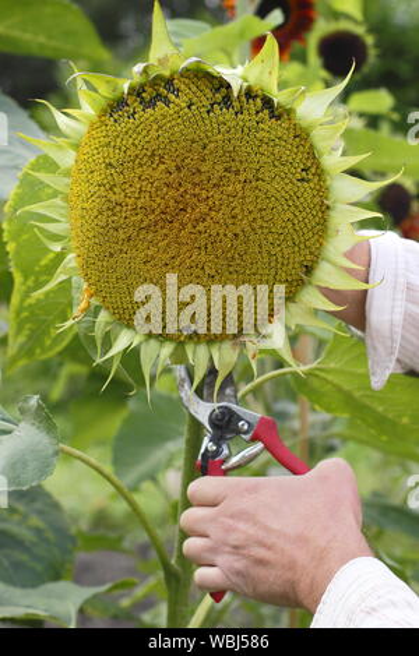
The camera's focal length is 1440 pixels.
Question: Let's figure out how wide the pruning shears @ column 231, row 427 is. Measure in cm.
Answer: 6.7 centimetres.

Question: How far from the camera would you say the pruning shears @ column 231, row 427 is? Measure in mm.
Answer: 1167 millimetres.

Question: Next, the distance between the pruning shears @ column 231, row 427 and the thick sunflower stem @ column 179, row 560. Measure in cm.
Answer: 15.8 centimetres.

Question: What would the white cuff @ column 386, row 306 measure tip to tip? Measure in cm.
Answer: 13.4 centimetres.

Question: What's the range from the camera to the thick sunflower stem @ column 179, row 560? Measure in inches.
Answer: 49.5 inches.

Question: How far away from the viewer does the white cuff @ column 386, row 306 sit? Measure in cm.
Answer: 122.9 centimetres.

